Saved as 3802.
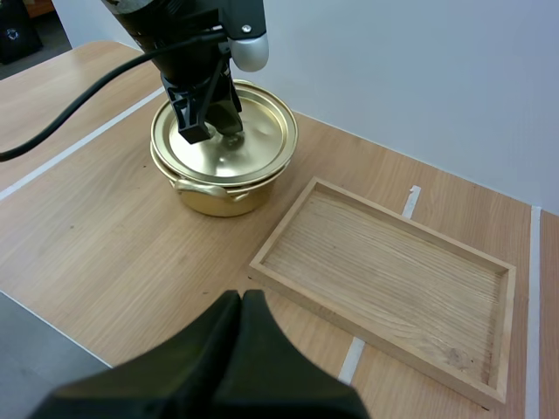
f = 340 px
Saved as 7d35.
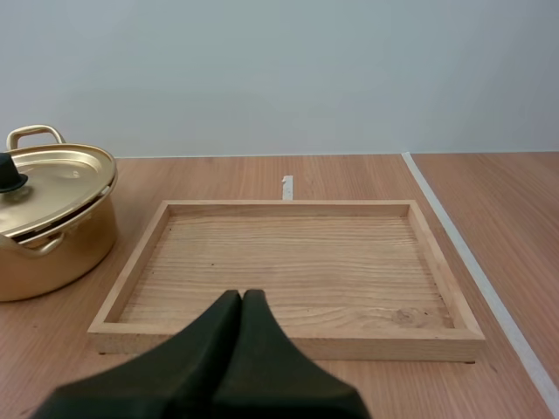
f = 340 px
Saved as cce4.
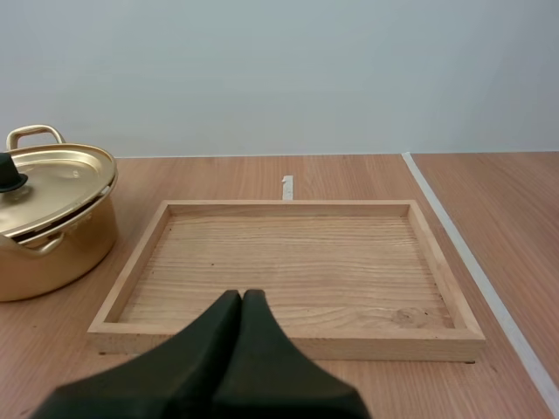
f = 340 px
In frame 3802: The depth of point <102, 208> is 41 centimeters.
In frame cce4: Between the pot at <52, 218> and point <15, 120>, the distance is 32 centimeters.
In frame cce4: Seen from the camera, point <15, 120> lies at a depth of 46 centimeters.
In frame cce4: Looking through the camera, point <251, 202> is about 35 centimeters away.
